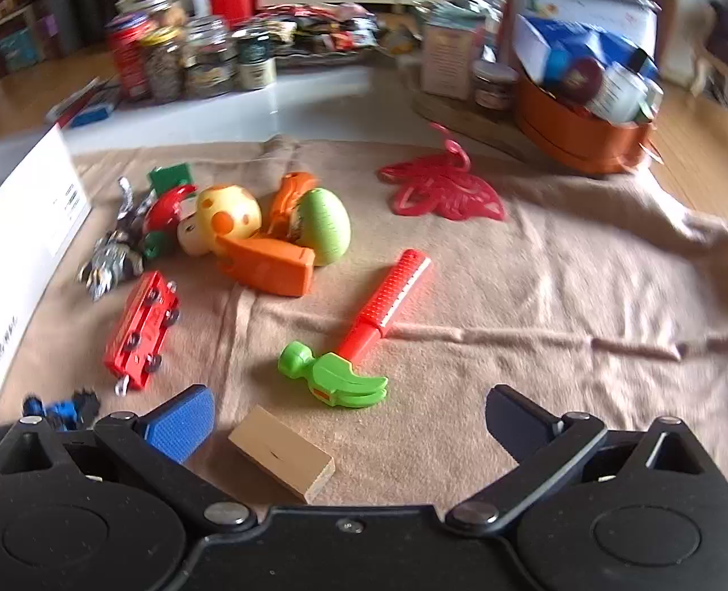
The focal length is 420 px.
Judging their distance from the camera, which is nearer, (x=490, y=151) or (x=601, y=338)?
(x=601, y=338)

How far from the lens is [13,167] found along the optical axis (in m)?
0.349

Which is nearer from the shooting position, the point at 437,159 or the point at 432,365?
the point at 432,365

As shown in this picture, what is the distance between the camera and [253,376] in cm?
28.4

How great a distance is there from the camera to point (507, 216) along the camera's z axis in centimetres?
39.1

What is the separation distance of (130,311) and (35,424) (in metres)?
0.228

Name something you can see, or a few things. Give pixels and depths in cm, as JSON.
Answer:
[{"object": "wooden block", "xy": [280, 453], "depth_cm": 22.6}, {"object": "toy hammer", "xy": [355, 334], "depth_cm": 28.9}]

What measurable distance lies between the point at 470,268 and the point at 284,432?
20.5cm

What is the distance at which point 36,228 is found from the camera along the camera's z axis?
0.312 meters

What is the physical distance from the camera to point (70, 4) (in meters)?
1.773

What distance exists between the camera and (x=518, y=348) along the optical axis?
0.985 ft

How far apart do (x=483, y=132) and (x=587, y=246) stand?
0.641 feet

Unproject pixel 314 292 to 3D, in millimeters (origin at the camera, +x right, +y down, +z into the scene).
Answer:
(-39, -2, 332)

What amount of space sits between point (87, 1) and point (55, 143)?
269.6 cm

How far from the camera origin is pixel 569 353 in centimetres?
29.5

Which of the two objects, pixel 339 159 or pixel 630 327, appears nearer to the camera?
pixel 630 327

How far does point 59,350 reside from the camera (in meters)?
0.291

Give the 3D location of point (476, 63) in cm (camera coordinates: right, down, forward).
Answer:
(13.5, -27.5, 43.5)
